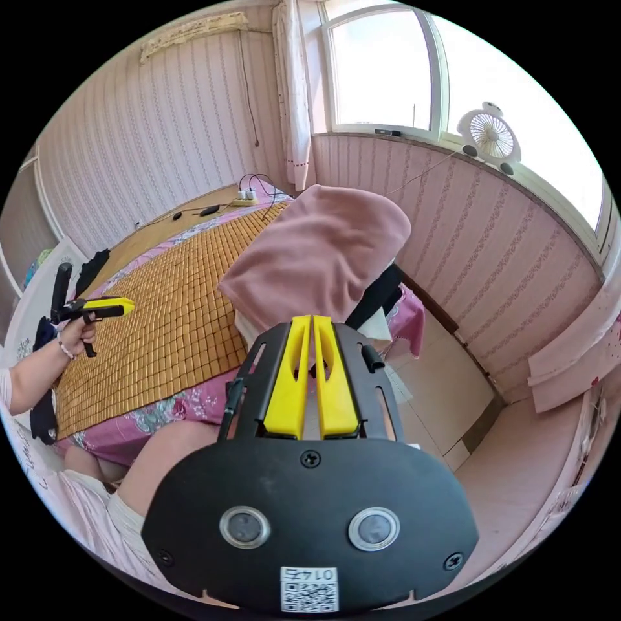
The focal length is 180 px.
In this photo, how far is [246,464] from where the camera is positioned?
4.2 cm

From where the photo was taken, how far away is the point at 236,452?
1.77 inches

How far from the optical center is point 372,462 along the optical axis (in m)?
0.042

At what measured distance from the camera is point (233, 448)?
0.046 meters

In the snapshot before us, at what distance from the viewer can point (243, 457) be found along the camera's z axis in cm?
4.4

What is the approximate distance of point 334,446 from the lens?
4.8 centimetres

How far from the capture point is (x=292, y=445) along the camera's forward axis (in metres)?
0.048

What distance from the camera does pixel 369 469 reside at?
41 millimetres
